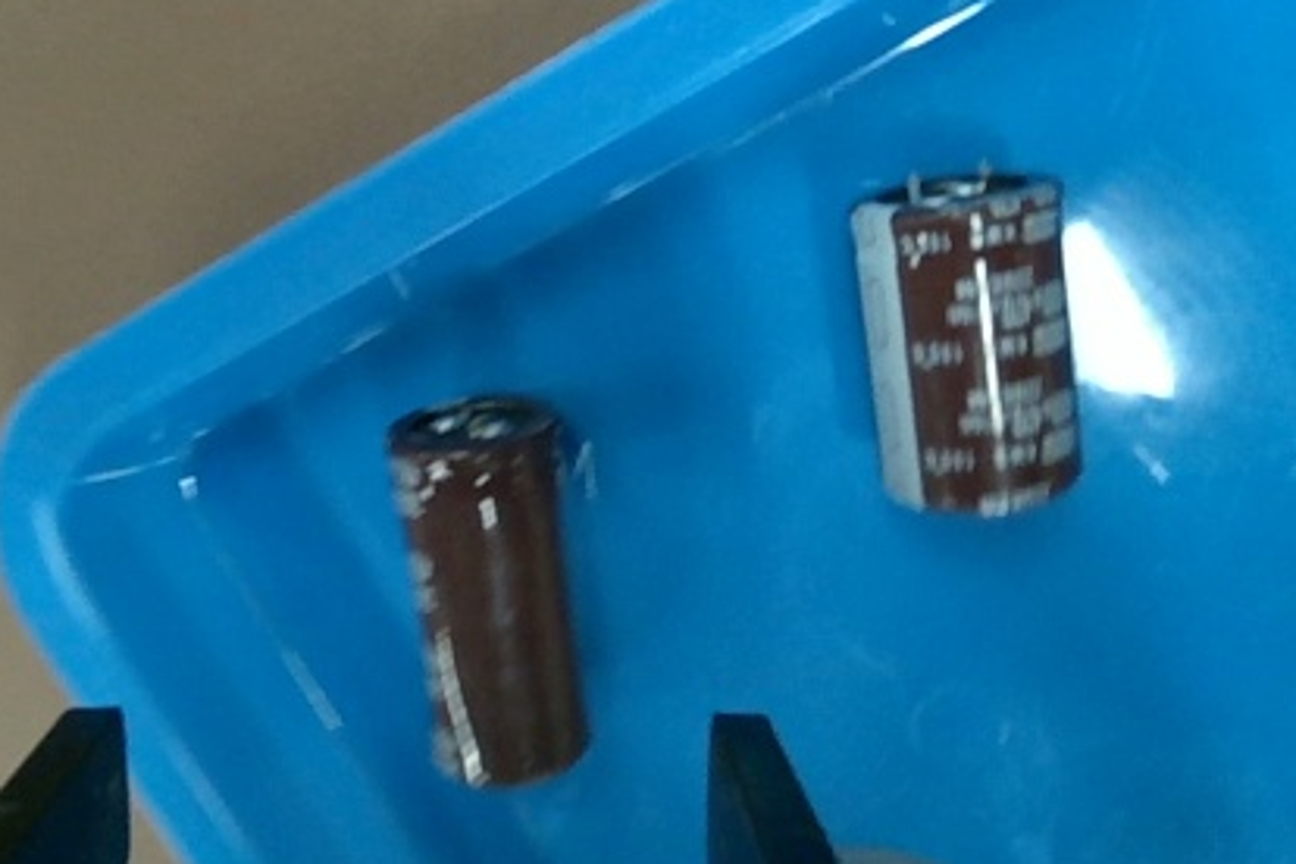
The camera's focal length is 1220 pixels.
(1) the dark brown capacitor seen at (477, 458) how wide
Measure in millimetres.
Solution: 24 millimetres.
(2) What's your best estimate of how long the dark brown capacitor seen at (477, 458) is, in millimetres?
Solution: 66 millimetres.
